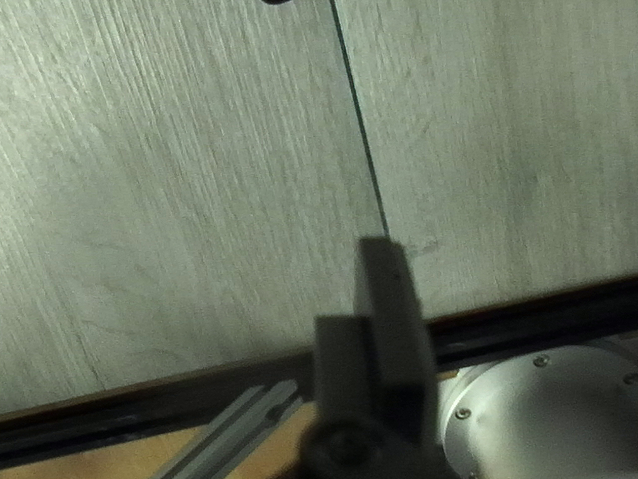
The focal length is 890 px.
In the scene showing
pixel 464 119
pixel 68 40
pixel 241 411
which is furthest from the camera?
pixel 241 411

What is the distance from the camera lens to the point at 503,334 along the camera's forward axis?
0.498m

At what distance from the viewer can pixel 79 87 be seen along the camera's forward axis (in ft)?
1.350

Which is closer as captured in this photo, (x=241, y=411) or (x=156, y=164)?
(x=156, y=164)

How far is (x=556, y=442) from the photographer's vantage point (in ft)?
1.492

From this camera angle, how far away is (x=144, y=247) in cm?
46.2

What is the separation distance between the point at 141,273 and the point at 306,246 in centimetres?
8.8

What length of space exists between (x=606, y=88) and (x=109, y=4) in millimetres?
230

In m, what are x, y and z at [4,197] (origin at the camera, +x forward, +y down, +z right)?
(0.441, -0.021, -0.155)

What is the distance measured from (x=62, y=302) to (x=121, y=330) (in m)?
0.036

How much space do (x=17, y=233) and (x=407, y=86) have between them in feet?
0.683

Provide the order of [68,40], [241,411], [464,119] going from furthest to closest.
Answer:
1. [241,411]
2. [464,119]
3. [68,40]

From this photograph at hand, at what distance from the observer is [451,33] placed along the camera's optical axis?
1.336 feet

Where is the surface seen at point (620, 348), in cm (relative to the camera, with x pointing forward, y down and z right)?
(51.4, 6.2, 17.1)

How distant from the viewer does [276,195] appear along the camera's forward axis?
44.8 centimetres

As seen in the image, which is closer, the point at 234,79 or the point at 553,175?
the point at 234,79

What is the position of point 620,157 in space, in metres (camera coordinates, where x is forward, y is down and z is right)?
(0.447, -0.040, 0.148)

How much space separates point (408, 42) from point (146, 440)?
27.1 centimetres

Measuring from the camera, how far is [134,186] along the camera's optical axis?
1.449ft

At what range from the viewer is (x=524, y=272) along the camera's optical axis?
48.1cm

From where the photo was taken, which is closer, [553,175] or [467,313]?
[553,175]

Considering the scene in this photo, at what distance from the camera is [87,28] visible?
0.397 m

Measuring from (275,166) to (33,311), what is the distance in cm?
15.7
